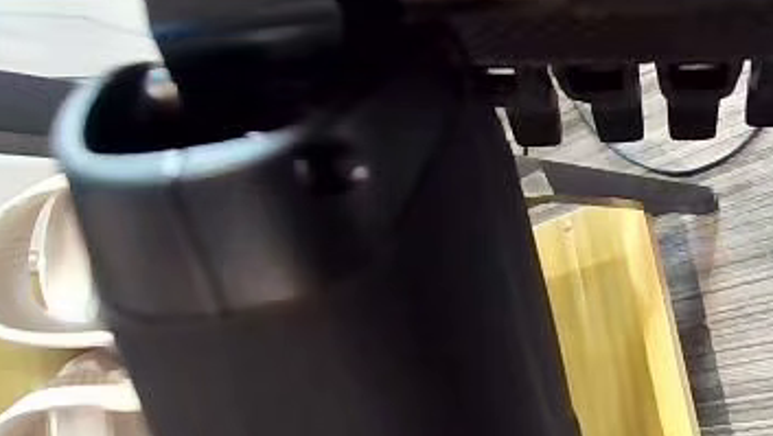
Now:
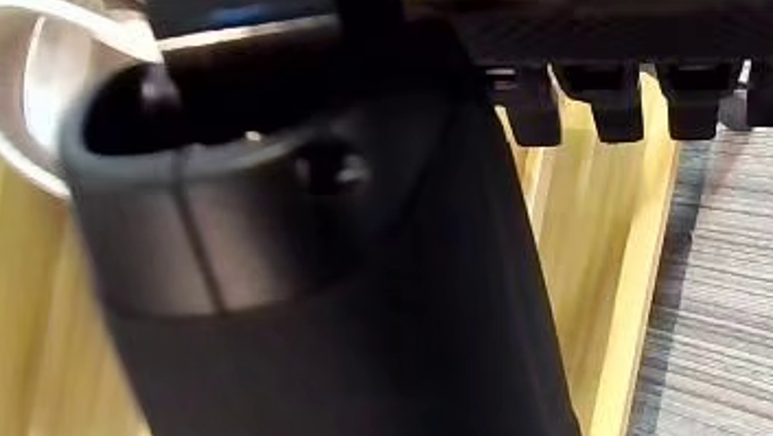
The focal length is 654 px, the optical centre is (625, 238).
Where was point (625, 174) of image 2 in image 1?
[619, 295]
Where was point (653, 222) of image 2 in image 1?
[663, 328]
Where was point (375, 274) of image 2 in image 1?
on the gripper
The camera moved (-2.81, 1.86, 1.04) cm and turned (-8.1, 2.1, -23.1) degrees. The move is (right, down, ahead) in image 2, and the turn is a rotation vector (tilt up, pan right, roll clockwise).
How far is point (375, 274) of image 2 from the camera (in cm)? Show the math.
Same point in image 1: it moves with the camera, so can't triangulate
Estimated depth ≈ 5.0 cm
